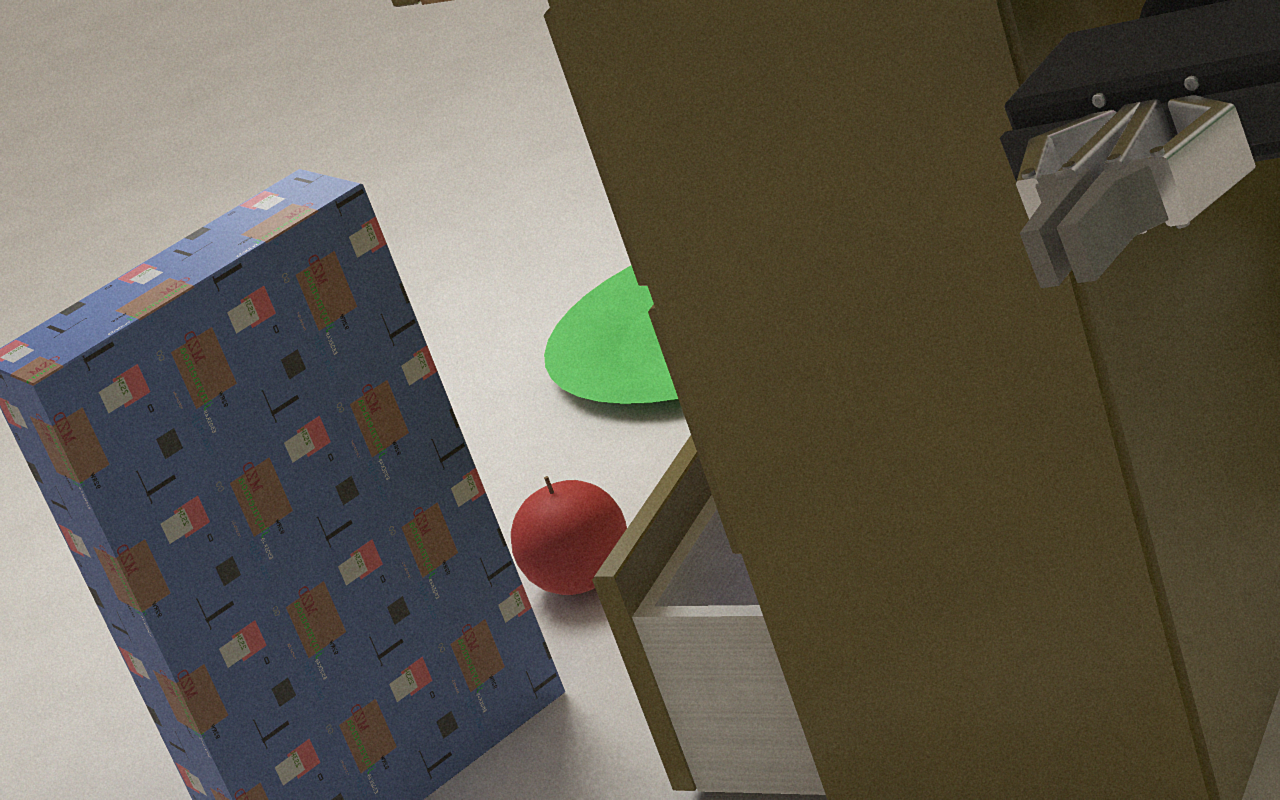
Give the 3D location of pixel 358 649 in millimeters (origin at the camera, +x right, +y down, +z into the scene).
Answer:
(-137, 121, 1293)

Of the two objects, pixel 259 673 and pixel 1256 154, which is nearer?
pixel 1256 154

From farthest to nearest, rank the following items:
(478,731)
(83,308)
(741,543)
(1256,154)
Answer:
(478,731)
(83,308)
(741,543)
(1256,154)

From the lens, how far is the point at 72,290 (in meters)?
2.09

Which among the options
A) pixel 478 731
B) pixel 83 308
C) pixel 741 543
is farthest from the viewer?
pixel 478 731

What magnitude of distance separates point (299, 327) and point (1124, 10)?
1.351 ft

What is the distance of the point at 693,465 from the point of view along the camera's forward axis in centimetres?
126.9

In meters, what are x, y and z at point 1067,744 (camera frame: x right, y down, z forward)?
(0.182, 0.146, 1.130)

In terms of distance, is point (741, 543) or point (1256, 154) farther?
point (741, 543)

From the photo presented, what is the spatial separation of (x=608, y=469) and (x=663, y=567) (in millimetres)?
337

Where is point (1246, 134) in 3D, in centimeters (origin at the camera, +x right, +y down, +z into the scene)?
(19.6, -8.6, 86.1)

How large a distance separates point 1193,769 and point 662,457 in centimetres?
51.8

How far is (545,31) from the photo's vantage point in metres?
2.27

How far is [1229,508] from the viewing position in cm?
114.9

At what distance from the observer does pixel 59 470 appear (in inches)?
47.02

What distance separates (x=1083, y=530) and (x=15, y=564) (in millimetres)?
867

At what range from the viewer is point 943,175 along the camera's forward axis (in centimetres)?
99.8

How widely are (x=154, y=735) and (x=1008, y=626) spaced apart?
1.853ft

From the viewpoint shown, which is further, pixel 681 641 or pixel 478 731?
pixel 478 731

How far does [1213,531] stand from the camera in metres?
1.13

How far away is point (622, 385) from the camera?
5.363 ft

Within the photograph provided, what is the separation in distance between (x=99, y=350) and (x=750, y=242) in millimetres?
311

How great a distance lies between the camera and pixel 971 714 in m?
1.14
